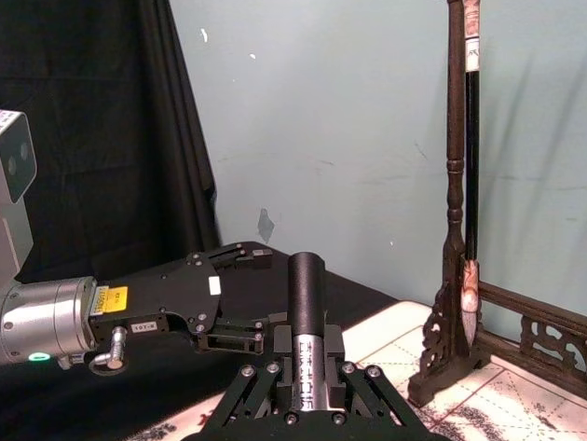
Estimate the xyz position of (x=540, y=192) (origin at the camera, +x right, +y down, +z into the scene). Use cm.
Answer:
(22.6, -2.5, 33.4)

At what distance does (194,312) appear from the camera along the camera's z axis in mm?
270

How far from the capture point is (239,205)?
2.718 feet

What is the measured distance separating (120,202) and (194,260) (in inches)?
23.42

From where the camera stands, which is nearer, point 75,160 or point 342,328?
point 342,328

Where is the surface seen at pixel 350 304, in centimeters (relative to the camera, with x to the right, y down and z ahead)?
(7.7, 11.3, 49.6)

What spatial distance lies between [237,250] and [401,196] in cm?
23.3

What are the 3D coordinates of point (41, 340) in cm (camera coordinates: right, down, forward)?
(-17.6, 8.4, 25.2)

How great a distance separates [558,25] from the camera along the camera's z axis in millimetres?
295

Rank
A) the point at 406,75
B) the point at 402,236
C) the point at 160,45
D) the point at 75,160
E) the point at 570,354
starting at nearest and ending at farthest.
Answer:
the point at 570,354 → the point at 406,75 → the point at 402,236 → the point at 75,160 → the point at 160,45

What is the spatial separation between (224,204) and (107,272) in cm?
30.3

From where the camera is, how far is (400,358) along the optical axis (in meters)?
0.38

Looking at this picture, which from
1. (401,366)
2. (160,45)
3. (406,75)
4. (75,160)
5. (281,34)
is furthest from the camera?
(160,45)

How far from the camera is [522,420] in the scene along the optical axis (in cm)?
28.8

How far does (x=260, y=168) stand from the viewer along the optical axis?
71.9 cm

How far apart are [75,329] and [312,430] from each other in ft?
0.72

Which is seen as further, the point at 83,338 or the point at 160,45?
the point at 160,45

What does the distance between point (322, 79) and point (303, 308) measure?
0.44 m

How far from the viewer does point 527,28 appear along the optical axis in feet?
1.02

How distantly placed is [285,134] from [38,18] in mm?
532

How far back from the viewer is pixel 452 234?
29.9 centimetres

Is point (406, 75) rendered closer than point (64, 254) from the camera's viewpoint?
Yes

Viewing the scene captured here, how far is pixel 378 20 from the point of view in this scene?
1.417 feet
